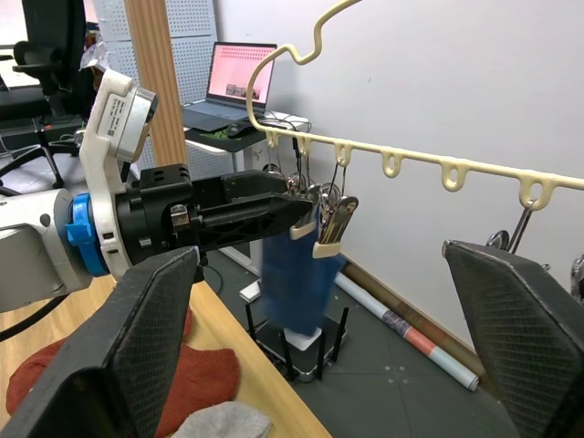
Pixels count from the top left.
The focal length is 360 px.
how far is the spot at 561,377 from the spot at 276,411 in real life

about 31.4 cm

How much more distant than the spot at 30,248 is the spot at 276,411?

about 15.5 cm

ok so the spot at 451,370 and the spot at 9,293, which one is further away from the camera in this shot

the spot at 451,370

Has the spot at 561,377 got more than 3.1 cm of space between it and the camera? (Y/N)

Y

